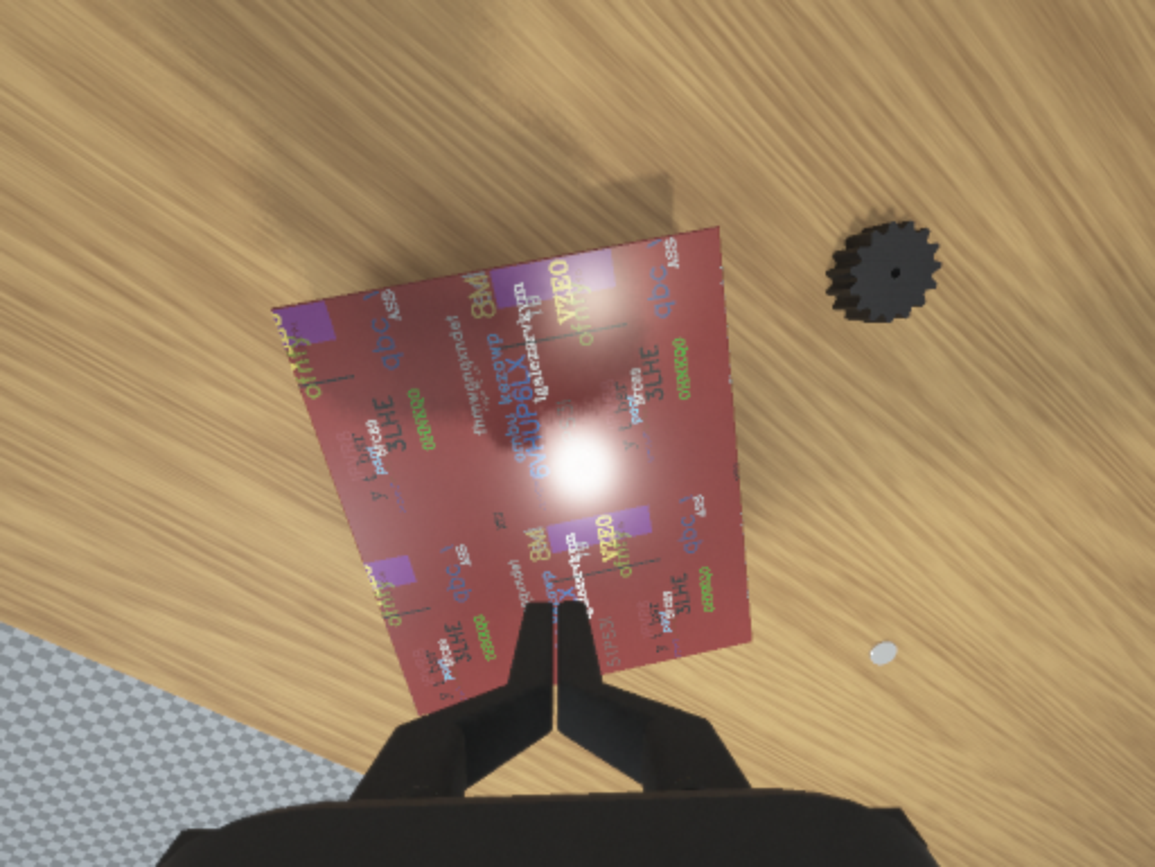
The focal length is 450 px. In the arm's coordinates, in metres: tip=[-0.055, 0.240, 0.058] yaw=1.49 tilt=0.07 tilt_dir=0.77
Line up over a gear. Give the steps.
Gear: at (883, 272)
Spot straight below the gripper: (547, 499)
Gap right in the image ≈ 0.174 m
Gap up in the image ≈ 0.102 m
Image right, in the arm's axes = (cos(yaw), sin(yaw)) = (cos(1.49), sin(1.49)) = (0.081, 0.997)
Image up, in the arm's axes = (-sin(yaw), cos(yaw)) = (-0.997, 0.081)
Move = gap right × image right + gap up × image up = 0.174 × (0.081, 0.997) + 0.102 × (-0.997, 0.081) = (-0.088, 0.182) m
Target = tip + move = (-0.055, 0.240) + (-0.088, 0.182) = (-0.143, 0.422) m
Length of the move = √((-0.088)² + 0.182²) = 0.202 m
Lined up to begin with (within 0.02 m)? 0.202 ≥ 0.02, so no
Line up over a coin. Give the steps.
Coin: at (883, 653)
Spot straight below the gripper: (547, 499)
Gap right in the image ≈ 0.247 m
Gap up in the image ≈ -0.157 m
Image right, in the arm's axes = (cos(yaw), sin(yaw)) = (cos(1.49), sin(1.49)) = (0.081, 0.997)
Image up, in the arm's axes = (-sin(yaw), cos(yaw)) = (-0.997, 0.081)
Move = gap right × image right + gap up × image up = 0.247 × (0.081, 0.997) + (-0.157) × (-0.997, 0.081) = (0.177, 0.234) m
Target = tip + move = (-0.055, 0.240) + (0.177, 0.234) = (0.122, 0.474) m
Length of the move = √(0.177² + 0.234²) = 0.293 m
Lined up to begin with (within 0.02 m)? 0.293 ≥ 0.02, so no
